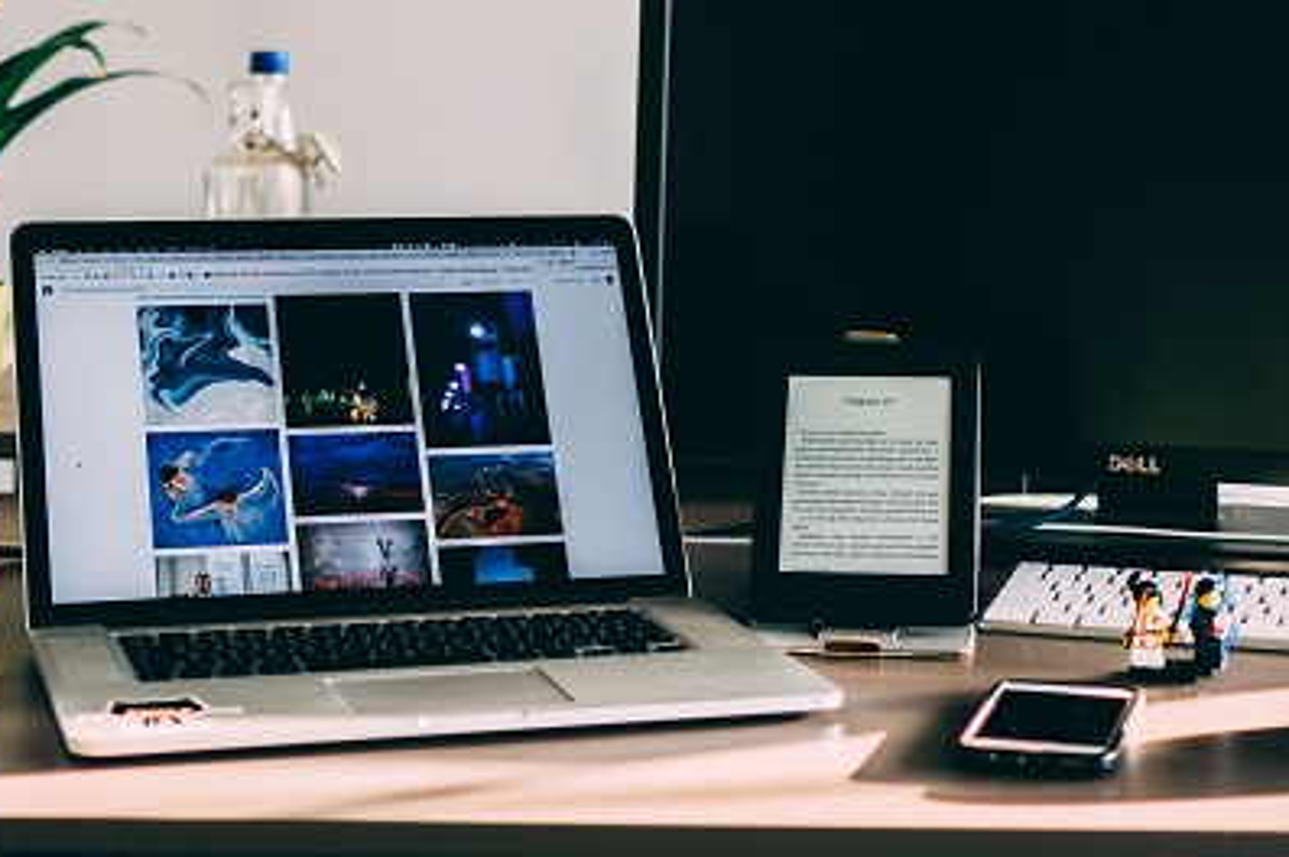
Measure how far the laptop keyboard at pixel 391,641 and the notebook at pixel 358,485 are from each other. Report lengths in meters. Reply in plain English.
That's roughly 0.10 meters.
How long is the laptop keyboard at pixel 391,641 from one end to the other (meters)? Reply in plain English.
It's 0.27 meters long.
